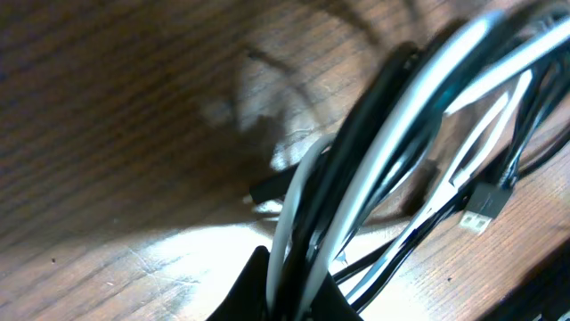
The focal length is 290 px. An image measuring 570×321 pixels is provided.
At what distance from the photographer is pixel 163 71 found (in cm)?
8.0

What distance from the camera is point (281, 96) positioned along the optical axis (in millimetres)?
96

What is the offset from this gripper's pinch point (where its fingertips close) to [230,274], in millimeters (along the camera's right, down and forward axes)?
(-22, 12, 21)

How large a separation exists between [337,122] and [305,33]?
3.4cm

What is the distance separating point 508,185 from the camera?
0.154 meters

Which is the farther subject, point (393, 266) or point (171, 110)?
point (393, 266)

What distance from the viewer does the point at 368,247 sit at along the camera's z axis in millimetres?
144

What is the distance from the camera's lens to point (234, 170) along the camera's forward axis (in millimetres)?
100

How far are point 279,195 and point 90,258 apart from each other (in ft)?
0.215

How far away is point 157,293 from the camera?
0.351 feet

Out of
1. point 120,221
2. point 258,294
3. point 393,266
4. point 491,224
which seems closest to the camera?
point 258,294

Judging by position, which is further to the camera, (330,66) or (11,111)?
(330,66)

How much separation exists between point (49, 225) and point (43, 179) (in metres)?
0.015

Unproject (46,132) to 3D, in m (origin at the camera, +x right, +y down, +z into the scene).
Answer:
(-0.063, -0.008, 0.075)

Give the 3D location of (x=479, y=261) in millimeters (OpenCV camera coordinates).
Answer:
(129, 68, 193)

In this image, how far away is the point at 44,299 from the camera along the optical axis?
0.091m

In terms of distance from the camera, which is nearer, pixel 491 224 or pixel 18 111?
pixel 18 111

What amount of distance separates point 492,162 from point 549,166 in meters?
0.062

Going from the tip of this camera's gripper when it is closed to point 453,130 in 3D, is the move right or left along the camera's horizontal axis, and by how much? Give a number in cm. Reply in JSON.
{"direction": "right", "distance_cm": 8.0}

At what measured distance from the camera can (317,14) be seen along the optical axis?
91 millimetres

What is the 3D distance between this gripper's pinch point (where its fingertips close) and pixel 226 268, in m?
0.032

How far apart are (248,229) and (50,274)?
6.4 centimetres

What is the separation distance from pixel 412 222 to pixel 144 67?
13.7 cm

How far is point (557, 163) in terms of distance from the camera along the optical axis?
0.183 metres

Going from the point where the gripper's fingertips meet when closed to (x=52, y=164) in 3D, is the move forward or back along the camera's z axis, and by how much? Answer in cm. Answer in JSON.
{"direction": "back", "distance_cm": 1.7}

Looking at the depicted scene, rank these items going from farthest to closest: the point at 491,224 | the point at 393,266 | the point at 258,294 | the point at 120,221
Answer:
the point at 491,224 > the point at 393,266 > the point at 120,221 > the point at 258,294

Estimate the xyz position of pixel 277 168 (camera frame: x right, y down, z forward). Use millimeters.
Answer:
(-4, 3, 106)
